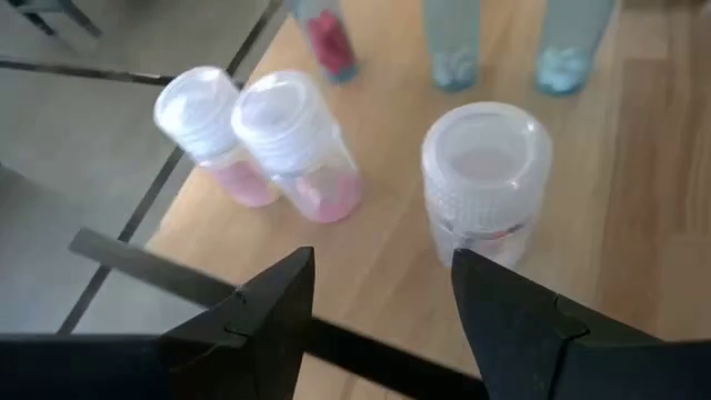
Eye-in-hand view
dist pixel column 414, row 127 to pixel column 89, row 68, in cm? Format: JSON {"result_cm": 300.1}
Range to pixel column 71, row 75, in cm? Format: JSON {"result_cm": 243.5}
Is pixel column 609, row 78 at less than 30 centimetres from the camera? Format: JSON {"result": true}
Of pixel column 89, row 68 and pixel column 414, row 127, which one is farther from the camera? Format: JSON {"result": "pixel column 89, row 68"}
What's the depth of pixel column 79, row 179 in this frame, in cm? Format: JSON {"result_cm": 188.1}
Identify whichever of pixel column 210, row 179 and pixel column 497, row 320 lies farther from the camera. Format: JSON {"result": "pixel column 210, row 179"}
For the log: distance between pixel column 497, row 320 and pixel column 71, row 75, in cm? Format: JSON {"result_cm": 321.4}
